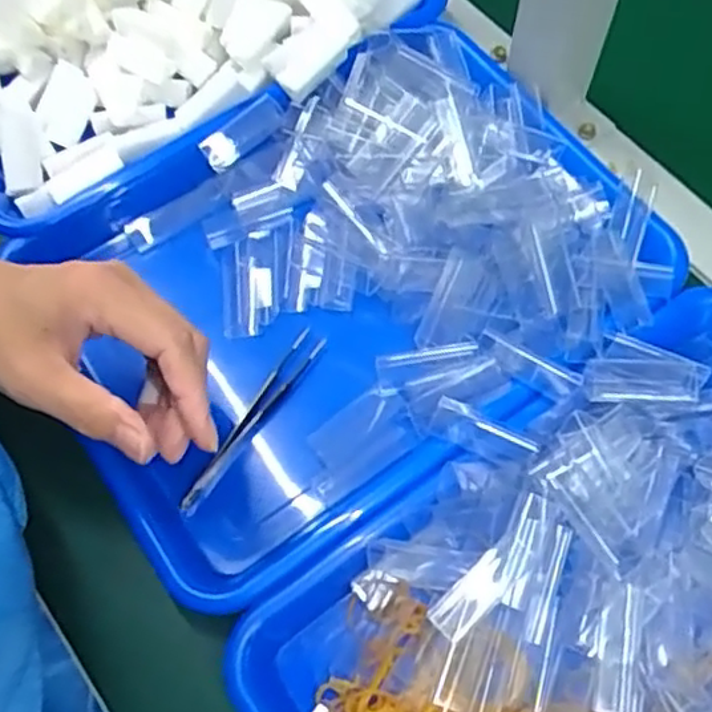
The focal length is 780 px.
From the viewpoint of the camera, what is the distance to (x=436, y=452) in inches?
15.43

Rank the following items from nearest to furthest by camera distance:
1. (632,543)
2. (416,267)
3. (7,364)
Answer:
1. (7,364)
2. (632,543)
3. (416,267)

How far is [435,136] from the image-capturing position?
43.8 cm

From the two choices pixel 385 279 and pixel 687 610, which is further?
pixel 385 279

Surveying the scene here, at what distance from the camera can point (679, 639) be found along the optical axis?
1.155 ft

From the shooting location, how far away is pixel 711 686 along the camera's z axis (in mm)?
344

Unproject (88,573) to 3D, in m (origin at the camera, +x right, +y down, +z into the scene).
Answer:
(-0.136, 0.110, 0.400)

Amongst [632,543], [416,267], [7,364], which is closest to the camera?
[7,364]

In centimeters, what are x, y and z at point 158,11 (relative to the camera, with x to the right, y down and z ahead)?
(-12.7, -22.1, 50.0)

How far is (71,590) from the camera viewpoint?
1.308ft

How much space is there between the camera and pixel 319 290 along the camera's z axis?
44.5 centimetres

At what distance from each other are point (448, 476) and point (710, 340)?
0.564 ft

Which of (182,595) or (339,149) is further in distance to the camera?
(339,149)

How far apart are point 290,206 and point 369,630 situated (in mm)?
242

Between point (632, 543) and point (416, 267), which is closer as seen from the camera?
point (632, 543)

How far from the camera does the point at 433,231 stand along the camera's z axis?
42.5 cm

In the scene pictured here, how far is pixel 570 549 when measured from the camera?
37.1cm

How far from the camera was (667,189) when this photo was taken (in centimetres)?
48.6

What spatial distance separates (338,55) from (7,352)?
271 millimetres

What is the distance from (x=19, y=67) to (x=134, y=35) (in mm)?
76

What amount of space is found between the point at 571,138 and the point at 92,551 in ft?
1.176

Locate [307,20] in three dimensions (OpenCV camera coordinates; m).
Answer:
(-0.031, -0.217, 0.503)

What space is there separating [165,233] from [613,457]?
281 millimetres
